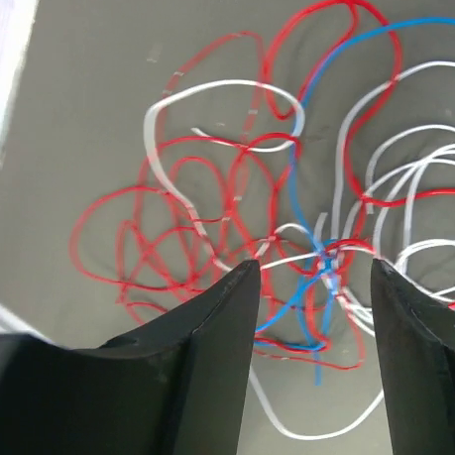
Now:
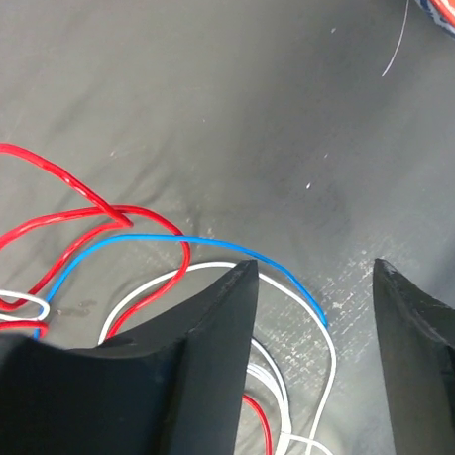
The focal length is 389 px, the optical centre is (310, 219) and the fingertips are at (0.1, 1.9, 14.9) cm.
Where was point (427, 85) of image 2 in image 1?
out of view
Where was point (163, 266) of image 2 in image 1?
[375, 78]
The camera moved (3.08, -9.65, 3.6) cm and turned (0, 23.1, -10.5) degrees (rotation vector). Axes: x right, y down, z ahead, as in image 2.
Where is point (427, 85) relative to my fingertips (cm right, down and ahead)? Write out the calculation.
Same point in image 1: out of view, so can't triangulate
Depth ≈ 16.4 cm
Right of the camera = (x - centre x) * depth / focal length = (427 - 310) * 16.4 / 389 = 4.9 cm
Down from the camera = (y - centre y) * depth / focal length = (85 - 219) * 16.4 / 389 = -5.6 cm
From the fingertips = (right, down, depth) - fingertips = (4.9, -5.6, 16.4) - (0.1, 1.9, 14.9) = (4.8, -7.5, 1.5) cm
Would closing now pinch that exact spot? no
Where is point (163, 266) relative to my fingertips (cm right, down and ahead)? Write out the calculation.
Same point in image 1: (375, 78)
Lens distortion: small
Without the rotation = (375, 78) rotated by (0, -23.1, 10.5) degrees = (242, 77)
Parallax in y = 77 - 266 = -189 px
Pixels from centre = 77 - 219 = -142 px
Depth = (focal length * move down - pixels from centre * move ahead) / parallax = (389 * (-9.65) - (-142) * 3.6) / (-189) = (-3753.85 - (-511.2)) / (-189) = -3242.65 / (-189) = 17.2 cm
Right of the camera = (x - centre x) * depth / focal length = (163 - 310) * 17.2 / 389 = -6.5 cm
Down from the camera = (y - centre y) * depth / focal length = (266 - 219) * 17.2 / 389 = 2.1 cm
From the fingertips = (right, down, depth) - fingertips = (-6.5, 2.1, 17.2) - (0.1, 1.9, 14.9) = (-6.6, 0.2, 2.3) cm
Would closing now pinch that exact spot? no
